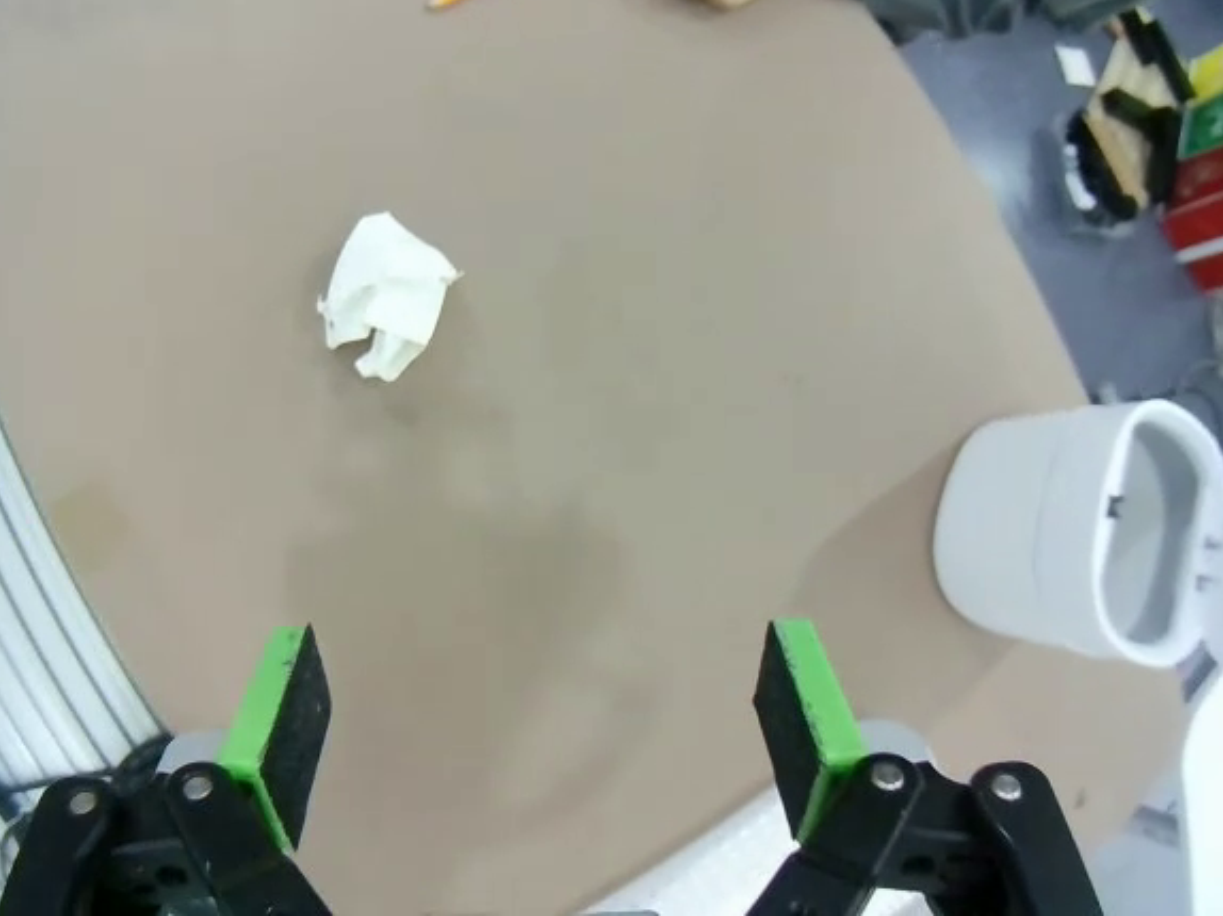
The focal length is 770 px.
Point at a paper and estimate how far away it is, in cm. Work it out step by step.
Location: (386, 292)
Opposite edges: (347, 342), (423, 244)
Size in pixels = √((423 - 347)² + (342 - 244)²) = 124 px
Physical size ≈ 5.9 cm
Depth = focal length × physical size / size in pixels = 770 × 5.9 / 124 = 36.6 cm
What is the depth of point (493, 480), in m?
0.387
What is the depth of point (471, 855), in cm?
37.1
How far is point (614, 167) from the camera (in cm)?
41.0
